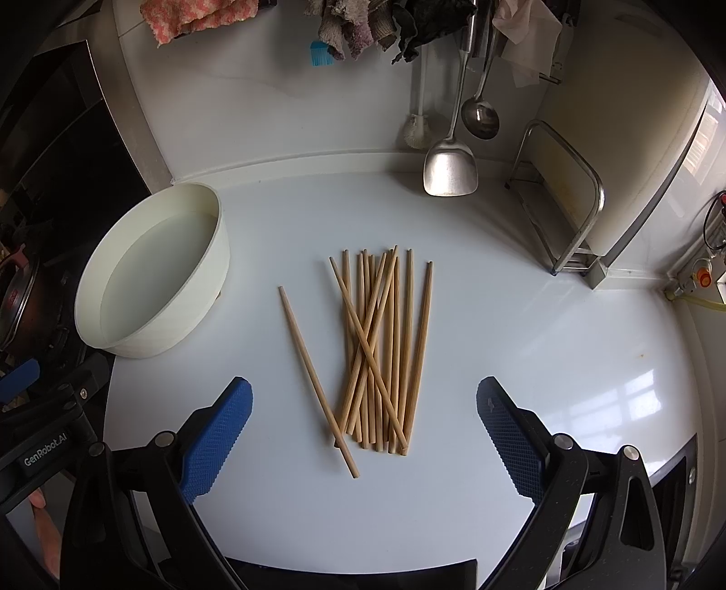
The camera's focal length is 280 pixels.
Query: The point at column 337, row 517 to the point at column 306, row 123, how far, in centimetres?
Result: 53.9 cm
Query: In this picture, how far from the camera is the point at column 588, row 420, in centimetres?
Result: 24.3 cm
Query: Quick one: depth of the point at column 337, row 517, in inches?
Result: 8.4 in
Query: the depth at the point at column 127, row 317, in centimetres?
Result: 29.4 cm
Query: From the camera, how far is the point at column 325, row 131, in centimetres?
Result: 40.0 cm
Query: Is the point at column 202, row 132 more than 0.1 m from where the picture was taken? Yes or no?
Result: yes
